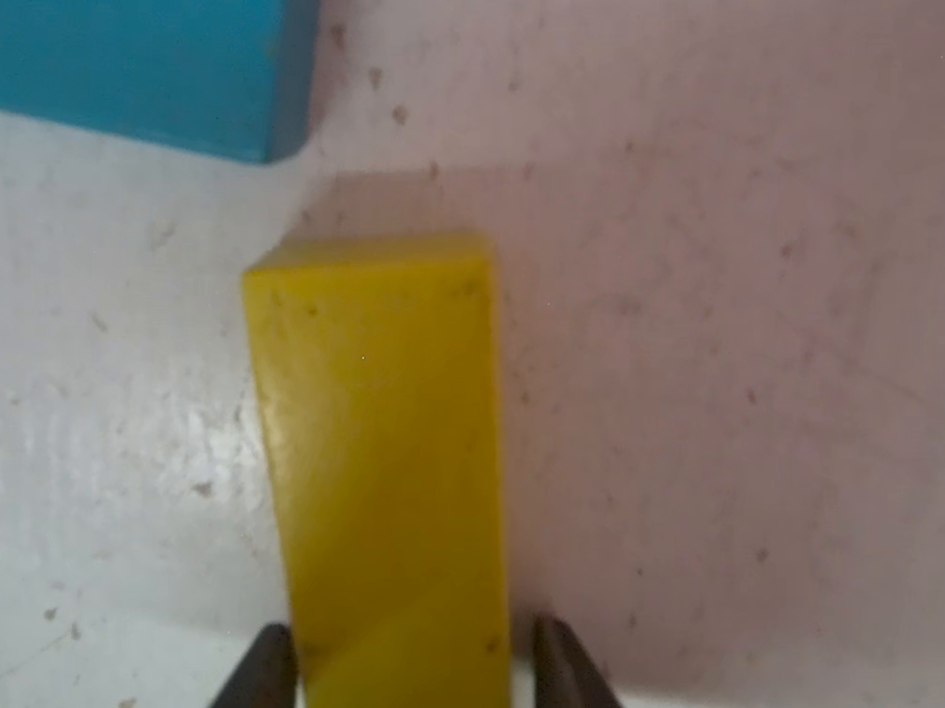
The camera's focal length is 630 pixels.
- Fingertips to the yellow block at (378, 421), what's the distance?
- About 0.045 meters from the yellow block at (378, 421).
